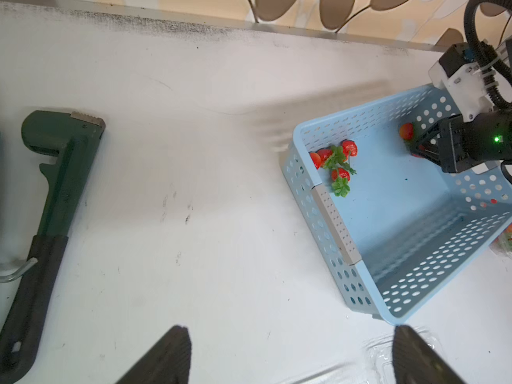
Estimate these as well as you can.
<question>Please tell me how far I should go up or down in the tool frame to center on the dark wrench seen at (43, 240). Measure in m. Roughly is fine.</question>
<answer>down 0.05</answer>
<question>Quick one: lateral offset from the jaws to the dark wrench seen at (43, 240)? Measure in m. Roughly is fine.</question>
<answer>left 0.22</answer>
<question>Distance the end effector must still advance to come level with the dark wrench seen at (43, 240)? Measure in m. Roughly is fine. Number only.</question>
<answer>0.12</answer>
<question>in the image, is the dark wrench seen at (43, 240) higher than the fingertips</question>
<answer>yes</answer>
